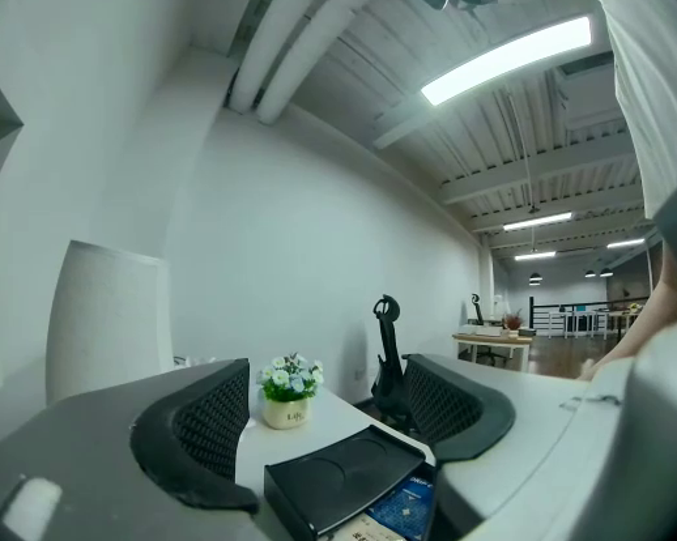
**What is the depth value of pixel (417, 217)?**
2.41 meters.

**Which is more close to camera, pixel (365, 294) or pixel (426, 150)?**
Pixel (365, 294).

**Distance from camera: which is greater, pixel (333, 132) or pixel (447, 282)?**
Pixel (447, 282).

